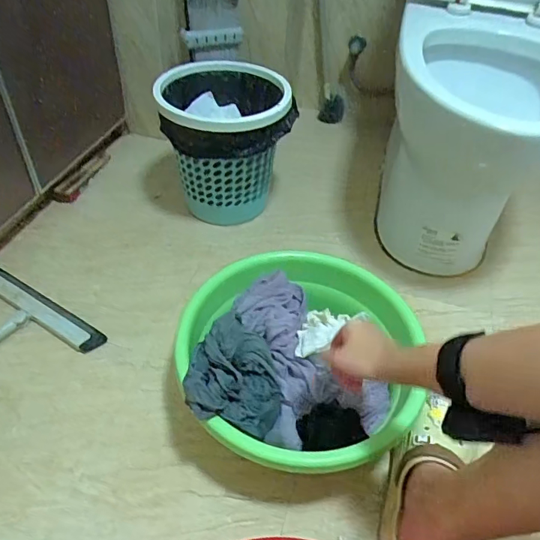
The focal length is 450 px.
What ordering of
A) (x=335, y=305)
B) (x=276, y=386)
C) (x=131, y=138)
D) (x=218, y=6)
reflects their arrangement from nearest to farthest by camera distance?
(x=276, y=386), (x=335, y=305), (x=218, y=6), (x=131, y=138)

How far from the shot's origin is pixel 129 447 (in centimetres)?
67.1

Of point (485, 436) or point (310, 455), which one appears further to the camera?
point (310, 455)

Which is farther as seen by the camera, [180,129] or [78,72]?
[78,72]

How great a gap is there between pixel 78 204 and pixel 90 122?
255 millimetres

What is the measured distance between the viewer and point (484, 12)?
895 mm

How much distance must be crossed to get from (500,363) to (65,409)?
0.624 meters

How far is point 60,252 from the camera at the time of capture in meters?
0.923

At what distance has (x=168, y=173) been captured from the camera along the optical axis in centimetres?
101.6

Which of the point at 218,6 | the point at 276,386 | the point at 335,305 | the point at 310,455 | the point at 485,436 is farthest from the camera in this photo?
the point at 218,6

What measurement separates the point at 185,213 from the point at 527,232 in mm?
771

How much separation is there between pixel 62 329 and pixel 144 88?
65.3 cm

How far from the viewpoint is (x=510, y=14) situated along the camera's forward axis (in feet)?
2.905

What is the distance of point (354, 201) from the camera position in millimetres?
1085

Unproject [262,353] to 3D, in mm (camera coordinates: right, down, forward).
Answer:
(-10, 116, 634)

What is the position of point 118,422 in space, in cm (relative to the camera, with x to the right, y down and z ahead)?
(-23.3, 23.4, 69.9)

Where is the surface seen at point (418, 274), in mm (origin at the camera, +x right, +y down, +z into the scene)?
(307, 9, 938)

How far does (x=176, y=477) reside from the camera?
64.5 cm

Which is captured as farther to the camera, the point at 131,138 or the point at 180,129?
the point at 131,138

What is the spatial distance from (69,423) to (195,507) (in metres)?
0.236

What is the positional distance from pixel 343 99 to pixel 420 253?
1.895ft

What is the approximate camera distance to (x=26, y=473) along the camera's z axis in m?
0.630

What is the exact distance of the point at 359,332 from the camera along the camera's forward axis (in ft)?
1.689
